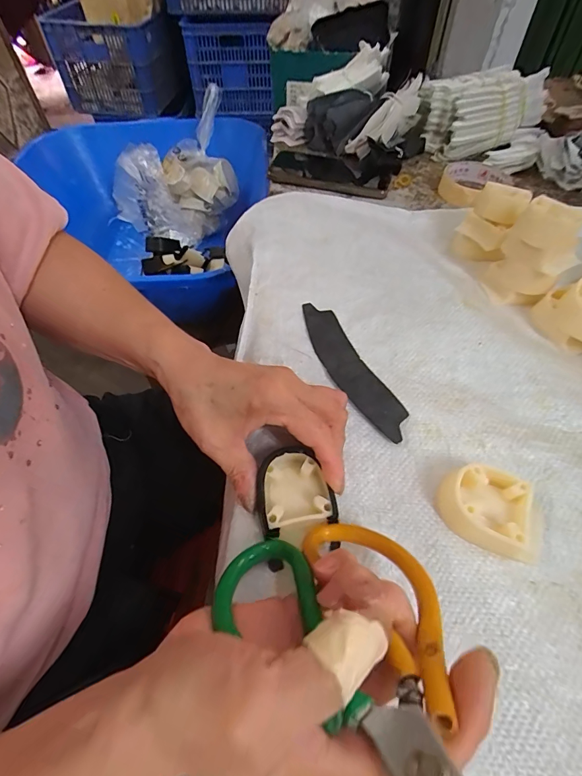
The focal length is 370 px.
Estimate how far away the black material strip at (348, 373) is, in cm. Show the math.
Edges: (301, 306), (402, 441)
Physical size ≈ 14.1 cm
Apparent size = √((402 - 301)² + (441 - 306)²) = 169 px
Depth = focal length · physical size / apparent size = 370 · 14.1 / 169 = 30.9 cm
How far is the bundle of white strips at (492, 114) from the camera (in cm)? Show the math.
Edges: (423, 127), (545, 103)
Physical size ≈ 19.1 cm
Apparent size = √((545 - 423)² + (127 - 103)²) = 124 px
Depth = focal length · physical size / apparent size = 370 · 19.1 / 124 = 57.0 cm
